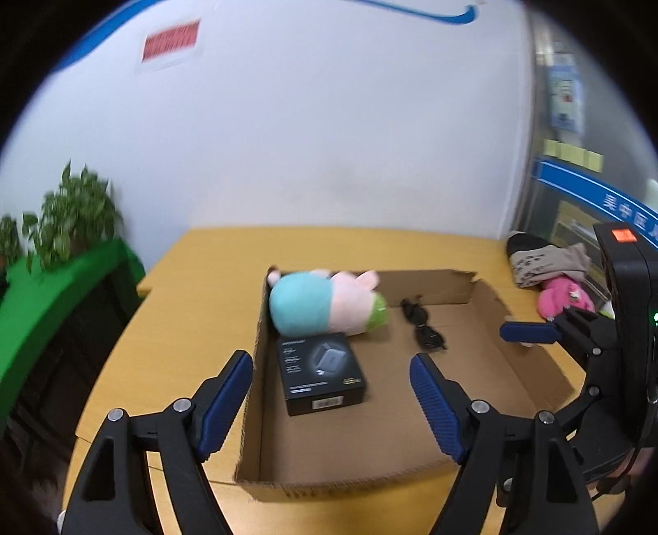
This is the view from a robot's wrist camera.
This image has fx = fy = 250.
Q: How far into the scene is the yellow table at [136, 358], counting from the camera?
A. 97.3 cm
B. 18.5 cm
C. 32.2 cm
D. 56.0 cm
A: C.
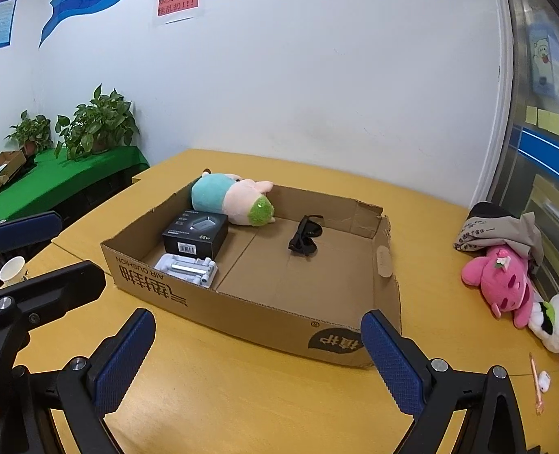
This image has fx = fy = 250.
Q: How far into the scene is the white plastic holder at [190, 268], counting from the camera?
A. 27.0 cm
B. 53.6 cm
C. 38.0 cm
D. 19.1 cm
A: C.
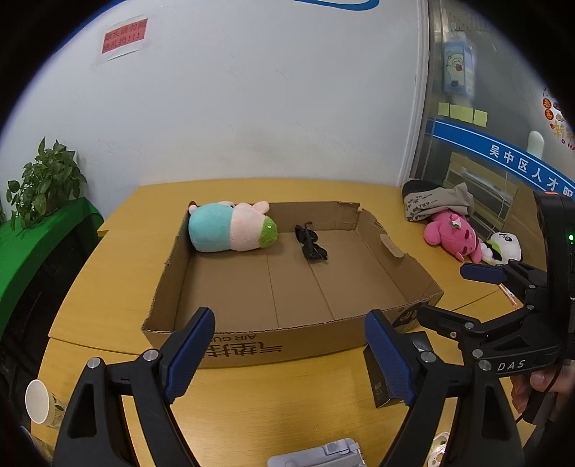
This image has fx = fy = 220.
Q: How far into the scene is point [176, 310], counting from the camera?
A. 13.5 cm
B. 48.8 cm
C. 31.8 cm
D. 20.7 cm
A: C.
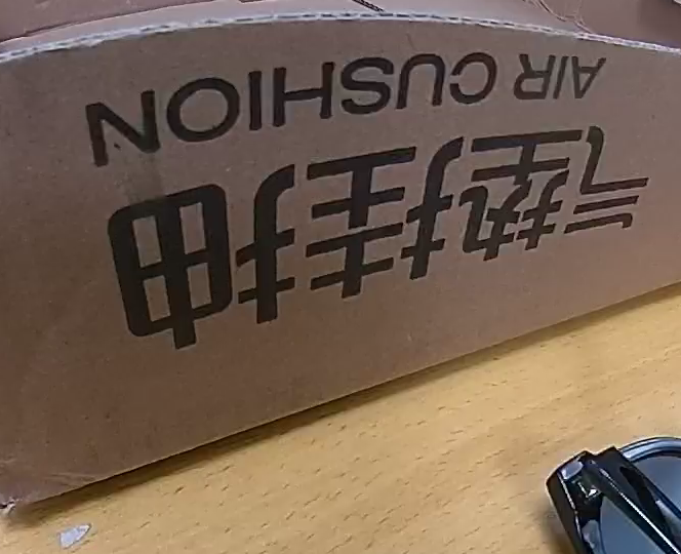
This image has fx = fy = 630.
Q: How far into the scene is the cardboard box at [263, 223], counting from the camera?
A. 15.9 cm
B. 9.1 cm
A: B.
